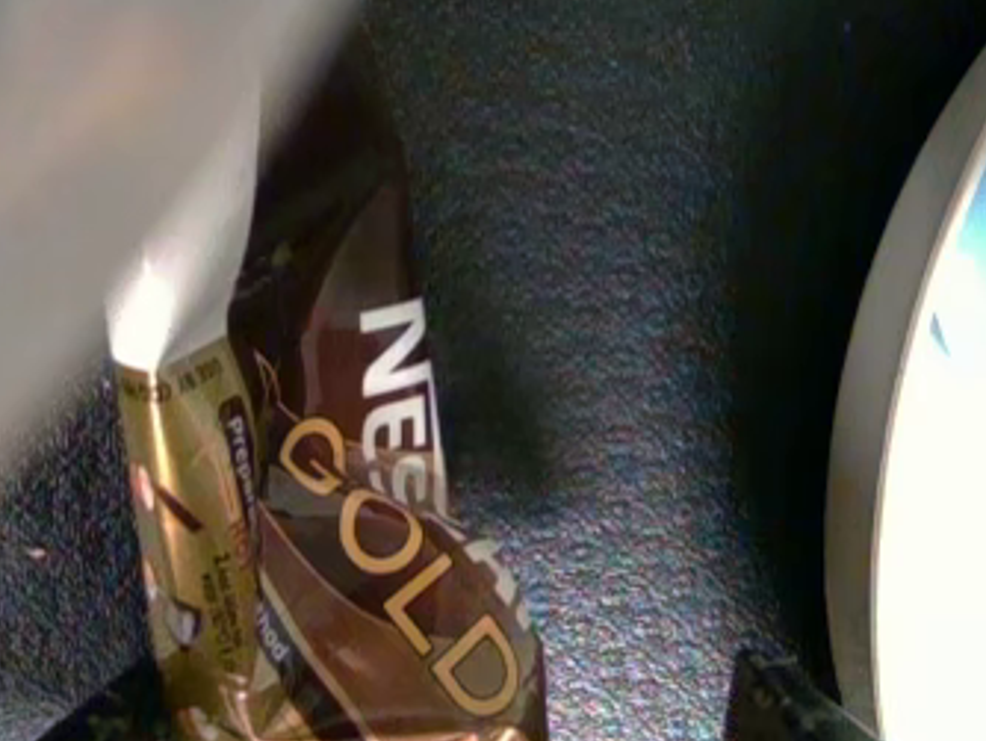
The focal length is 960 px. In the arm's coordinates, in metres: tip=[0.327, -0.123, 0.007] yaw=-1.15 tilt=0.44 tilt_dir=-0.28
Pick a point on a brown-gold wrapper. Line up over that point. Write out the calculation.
Brown-gold wrapper: pixel (352, 583)
Spot straight below the gripper: (408, 621)
Offset right in the picture ≈ -0.011 m
Offset up in the picture ≈ 0.015 m
Picture right, in the arm's axes = (cos(yaw), sin(yaw)) = (cos(-1.15), sin(-1.15)) = (0.408, -0.913)
Picture up, in the arm's axes = (-sin(yaw), cos(yaw)) = (0.913, 0.408)
Move = offset right × picture right + offset up × picture up = -0.011 × (0.408, -0.913) + 0.015 × (0.913, 0.408) = (0.009, 0.016) m
Goal = tip + move = (0.327, -0.123) + (0.009, 0.016) = (0.336, -0.107) m
Distance to move = √(0.009² + 0.016²) = 0.018 m
Lined up to begin with (within 0.02 m)? 0.018 < 0.02, so yes
